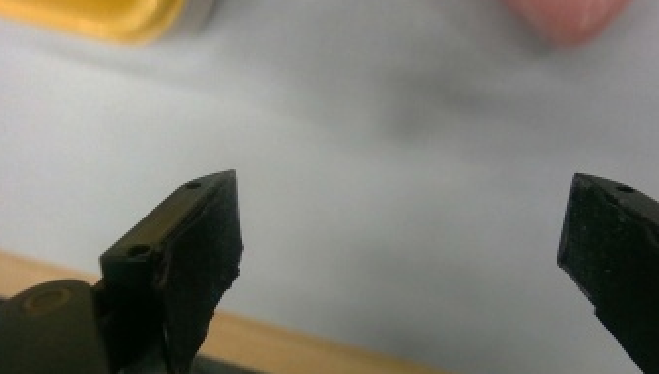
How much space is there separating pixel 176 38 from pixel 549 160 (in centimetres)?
14.3

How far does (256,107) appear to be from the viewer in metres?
0.163

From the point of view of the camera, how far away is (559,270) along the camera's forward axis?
160 mm

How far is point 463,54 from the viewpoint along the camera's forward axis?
0.143m

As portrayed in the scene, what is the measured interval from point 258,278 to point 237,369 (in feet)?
0.226

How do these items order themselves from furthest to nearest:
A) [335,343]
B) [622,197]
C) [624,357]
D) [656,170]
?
[335,343] > [624,357] > [656,170] > [622,197]

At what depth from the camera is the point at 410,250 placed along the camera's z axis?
169 millimetres

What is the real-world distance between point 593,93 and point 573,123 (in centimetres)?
1.1

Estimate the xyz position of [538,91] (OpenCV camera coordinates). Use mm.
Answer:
(72, -33, 142)

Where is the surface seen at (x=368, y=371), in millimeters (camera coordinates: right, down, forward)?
(20, 90, 209)

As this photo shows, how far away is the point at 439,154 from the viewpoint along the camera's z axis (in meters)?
0.155

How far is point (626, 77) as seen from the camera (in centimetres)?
13.6

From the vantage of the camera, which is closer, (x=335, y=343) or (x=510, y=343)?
(x=510, y=343)

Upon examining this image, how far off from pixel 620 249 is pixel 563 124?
0.080 metres

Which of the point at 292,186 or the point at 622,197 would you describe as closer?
the point at 622,197

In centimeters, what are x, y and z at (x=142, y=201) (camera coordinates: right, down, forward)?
(-7.8, 0.6, 18.4)

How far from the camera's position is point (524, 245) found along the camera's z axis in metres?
0.160

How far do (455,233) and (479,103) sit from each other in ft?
0.165

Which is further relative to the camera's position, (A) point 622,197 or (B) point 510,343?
(B) point 510,343

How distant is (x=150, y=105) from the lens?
17.0 cm

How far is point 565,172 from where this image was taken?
149 mm

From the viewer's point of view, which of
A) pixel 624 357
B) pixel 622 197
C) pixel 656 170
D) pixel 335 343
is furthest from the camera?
pixel 335 343

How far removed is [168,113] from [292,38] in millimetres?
58
